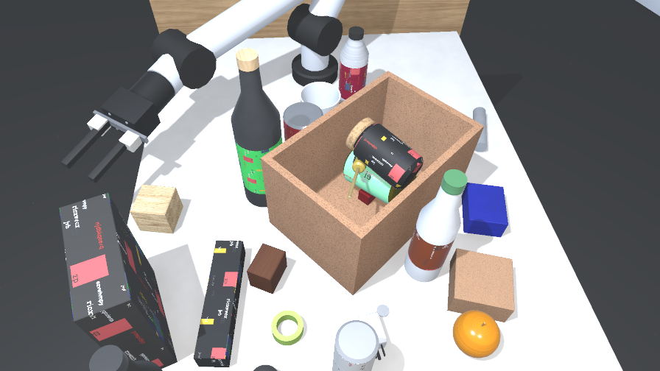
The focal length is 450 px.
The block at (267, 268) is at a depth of 68.9 cm.
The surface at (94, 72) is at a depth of 212.1 cm.
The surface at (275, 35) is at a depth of 115.5 cm.
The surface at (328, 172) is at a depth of 83.8 cm.
